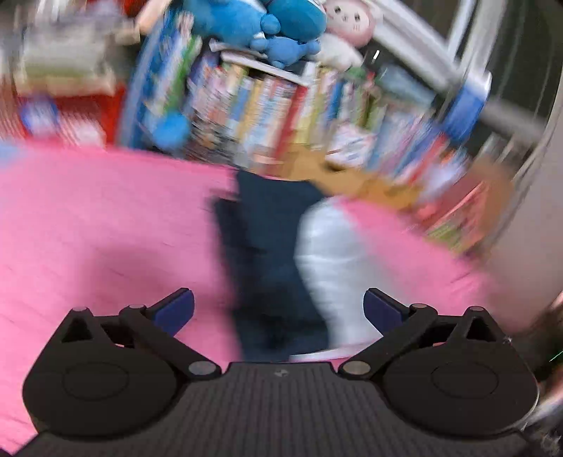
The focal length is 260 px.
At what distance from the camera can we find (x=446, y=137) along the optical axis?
70.6 centimetres

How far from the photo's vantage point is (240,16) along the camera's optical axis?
0.375 metres

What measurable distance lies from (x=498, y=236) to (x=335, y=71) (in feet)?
2.339

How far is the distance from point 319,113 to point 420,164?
0.394 metres

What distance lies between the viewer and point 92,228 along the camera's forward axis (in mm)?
248

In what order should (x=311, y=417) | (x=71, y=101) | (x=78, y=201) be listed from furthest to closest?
(x=71, y=101)
(x=78, y=201)
(x=311, y=417)

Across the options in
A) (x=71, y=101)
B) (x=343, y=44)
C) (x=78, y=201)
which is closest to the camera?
(x=78, y=201)

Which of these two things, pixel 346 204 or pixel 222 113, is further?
pixel 346 204

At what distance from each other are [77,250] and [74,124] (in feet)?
1.027

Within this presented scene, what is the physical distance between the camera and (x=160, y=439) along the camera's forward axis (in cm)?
3.5

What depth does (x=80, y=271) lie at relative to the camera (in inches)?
7.74

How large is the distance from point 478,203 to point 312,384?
0.768 metres

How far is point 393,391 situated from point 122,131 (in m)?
0.534

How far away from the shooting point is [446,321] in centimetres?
7.9

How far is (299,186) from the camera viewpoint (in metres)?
0.425

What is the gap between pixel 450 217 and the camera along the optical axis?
63.8 cm

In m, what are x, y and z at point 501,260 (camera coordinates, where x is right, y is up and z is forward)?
(0.713, -0.099, 0.620)

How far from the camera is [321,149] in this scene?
62.6 cm

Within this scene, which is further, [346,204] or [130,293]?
[346,204]

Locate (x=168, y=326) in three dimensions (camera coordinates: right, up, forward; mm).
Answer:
(-49, -42, 102)

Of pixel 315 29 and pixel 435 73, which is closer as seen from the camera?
pixel 315 29

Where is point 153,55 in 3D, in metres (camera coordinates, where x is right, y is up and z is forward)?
(-0.227, 0.313, 0.354)

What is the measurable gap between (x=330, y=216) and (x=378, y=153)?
38.8cm
